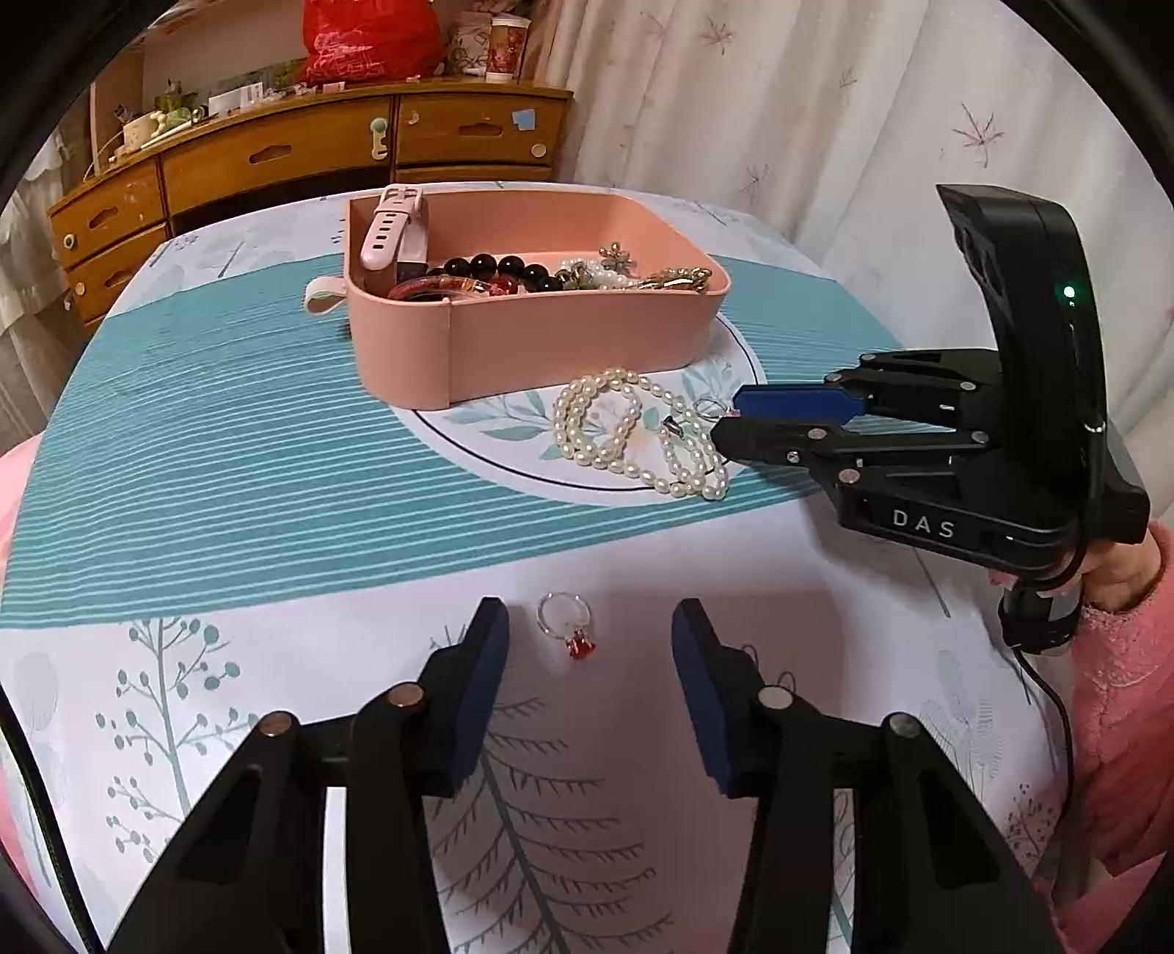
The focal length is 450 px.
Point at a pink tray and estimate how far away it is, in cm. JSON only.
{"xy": [514, 346], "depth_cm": 16.3}
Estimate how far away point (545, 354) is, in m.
0.174
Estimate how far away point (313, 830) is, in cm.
5.2
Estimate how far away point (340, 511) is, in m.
0.138
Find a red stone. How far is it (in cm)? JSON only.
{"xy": [569, 624], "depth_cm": 13.4}
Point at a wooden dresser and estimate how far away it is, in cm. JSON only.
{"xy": [331, 147], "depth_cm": 55.1}
